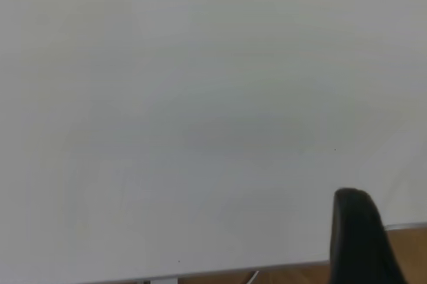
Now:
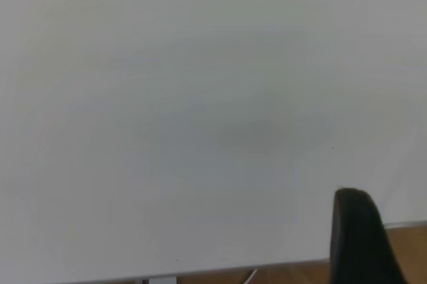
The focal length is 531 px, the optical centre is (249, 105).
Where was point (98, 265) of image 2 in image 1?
[100, 266]
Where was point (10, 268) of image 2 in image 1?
[11, 269]
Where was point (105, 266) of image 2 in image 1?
[107, 267]
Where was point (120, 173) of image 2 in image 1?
[122, 174]
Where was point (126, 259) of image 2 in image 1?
[128, 260]
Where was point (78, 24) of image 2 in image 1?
[80, 26]
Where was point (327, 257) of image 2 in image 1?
on the gripper
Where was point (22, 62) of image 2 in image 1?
[24, 64]
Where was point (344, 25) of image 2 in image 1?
[346, 27]
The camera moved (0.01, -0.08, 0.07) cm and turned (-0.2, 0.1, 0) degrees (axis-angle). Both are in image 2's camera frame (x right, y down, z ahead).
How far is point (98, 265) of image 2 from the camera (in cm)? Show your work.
Match in image 1: (100, 266)
Lens distortion: small
Corrected for the turn = (100, 266) rotated by (0.2, -0.1, 0) degrees = (99, 264)
Shift in x = 99 - 98 = 1 px, too small to triangulate
Depth ~ 45.7 cm
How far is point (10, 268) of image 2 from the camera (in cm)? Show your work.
Match in image 1: (11, 269)
Lens distortion: small
Corrected for the turn = (11, 269) rotated by (0.2, -0.1, 0) degrees = (10, 267)
Shift in y = 267 - 268 = -1 px, too small to triangulate
Depth ~ 45.8 cm
